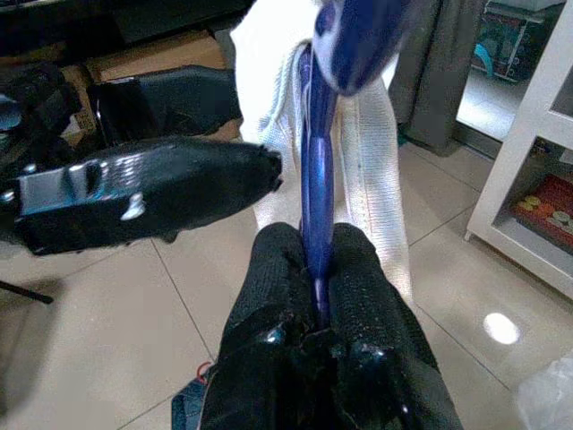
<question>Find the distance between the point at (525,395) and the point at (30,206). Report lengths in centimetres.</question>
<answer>101.0</answer>
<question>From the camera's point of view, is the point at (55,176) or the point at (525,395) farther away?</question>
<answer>point at (525,395)</answer>
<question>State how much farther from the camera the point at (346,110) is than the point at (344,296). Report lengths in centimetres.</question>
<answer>5.2</answer>
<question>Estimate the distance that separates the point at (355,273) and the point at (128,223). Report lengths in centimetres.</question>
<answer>6.0</answer>
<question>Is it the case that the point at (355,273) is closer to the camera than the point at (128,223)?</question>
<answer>yep</answer>
